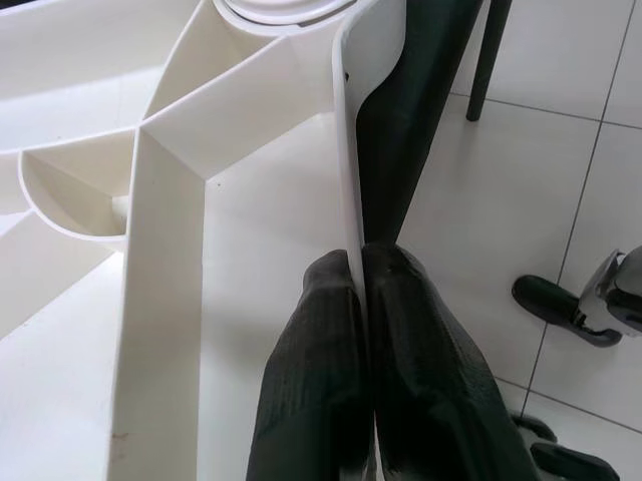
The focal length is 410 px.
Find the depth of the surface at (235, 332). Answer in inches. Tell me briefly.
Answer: About 5 inches.
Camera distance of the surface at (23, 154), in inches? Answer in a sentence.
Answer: That's 5 inches.
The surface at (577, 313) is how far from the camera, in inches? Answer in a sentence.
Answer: I'd estimate 22 inches.
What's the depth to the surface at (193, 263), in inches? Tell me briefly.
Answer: Roughly 5 inches.
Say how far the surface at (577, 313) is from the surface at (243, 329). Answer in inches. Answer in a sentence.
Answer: My estimate is 23 inches.
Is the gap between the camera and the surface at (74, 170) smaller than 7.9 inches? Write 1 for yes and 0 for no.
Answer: 1
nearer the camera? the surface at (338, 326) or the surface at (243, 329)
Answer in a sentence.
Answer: The surface at (338, 326) is closer.
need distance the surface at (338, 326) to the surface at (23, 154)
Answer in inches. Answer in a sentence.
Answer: That's roughly 5 inches.
